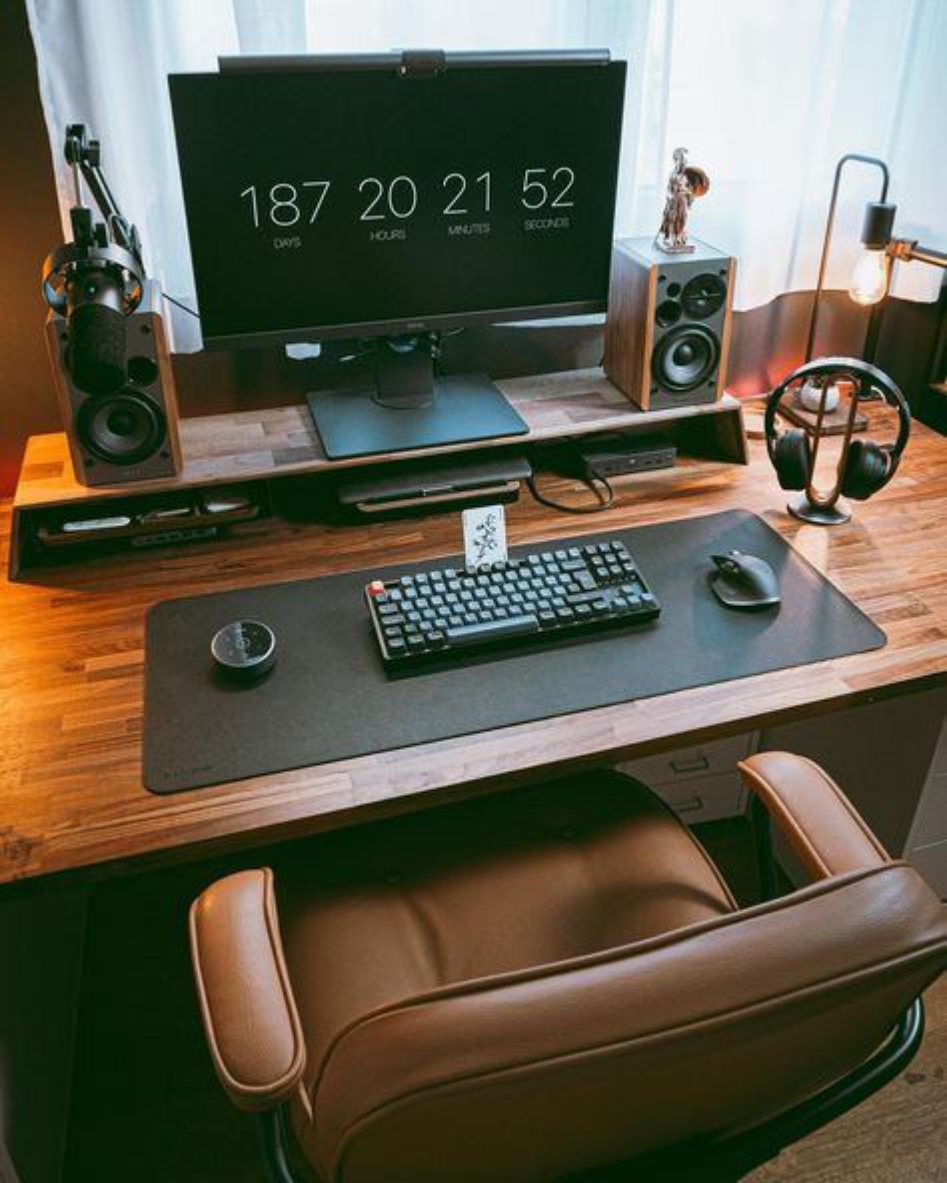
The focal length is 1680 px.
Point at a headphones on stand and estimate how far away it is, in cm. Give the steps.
Position in the image: (854, 452)
Edges: (814, 520), (856, 360)
Size in pixels = sqrt((856 - 814)^2 + (520 - 360)^2) = 165 px
Real size ≈ 22.4 cm
Depth = focal length * real size / size in pixels = 1680 * 22.4 / 165 = 228.1 cm
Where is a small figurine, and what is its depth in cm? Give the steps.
Position in the image: (680, 204)
Edges: (670, 252), (686, 148)
Size in pixels = sqrt((686 - 670)^2 + (252 - 148)^2) = 105 px
Real size ≈ 14.8 cm
Depth = focal length * real size / size in pixels = 1680 * 14.8 / 105 = 236.8 cm
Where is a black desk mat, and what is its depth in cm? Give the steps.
Position in the image: (478, 692)
Edges: (148, 710), (850, 602)
Size in pixels = sqrt((850 - 148)^2 + (710 - 602)^2) = 710 px
Real size ≈ 86.6 cm
Depth = focal length * real size / size in pixels = 1680 * 86.6 / 710 = 204.9 cm
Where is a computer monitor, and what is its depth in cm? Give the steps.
Position in the image: (398, 216)
Edges: (190, 240), (614, 188)
Size in pixels = sqrt((614 - 190)^2 + (240 - 188)^2) = 427 px
Real size ≈ 57.0 cm
Depth = focal length * real size / size in pixels = 1680 * 57.0 / 427 = 224.3 cm
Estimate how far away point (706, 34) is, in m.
2.407
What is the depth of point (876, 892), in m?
1.494
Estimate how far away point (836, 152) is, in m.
2.552
